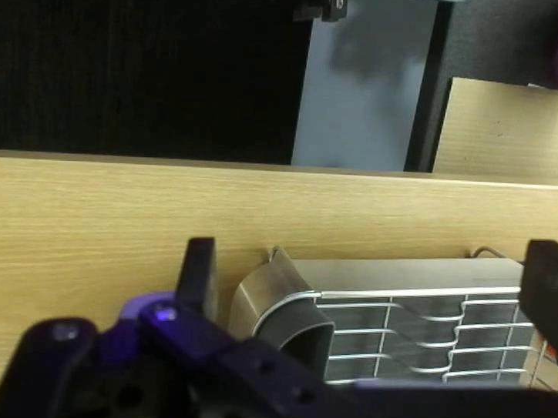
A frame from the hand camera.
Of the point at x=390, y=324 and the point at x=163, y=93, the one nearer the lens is the point at x=390, y=324.
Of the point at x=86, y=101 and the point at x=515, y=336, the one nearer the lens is the point at x=515, y=336.
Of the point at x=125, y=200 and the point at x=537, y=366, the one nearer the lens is the point at x=125, y=200.
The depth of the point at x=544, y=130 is 88.0 centimeters.
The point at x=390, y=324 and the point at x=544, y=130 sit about 45.0 centimeters from each other.
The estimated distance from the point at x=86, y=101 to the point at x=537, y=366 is 103.4 centimeters.
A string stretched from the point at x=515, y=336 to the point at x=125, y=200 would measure 49.9 centimeters.
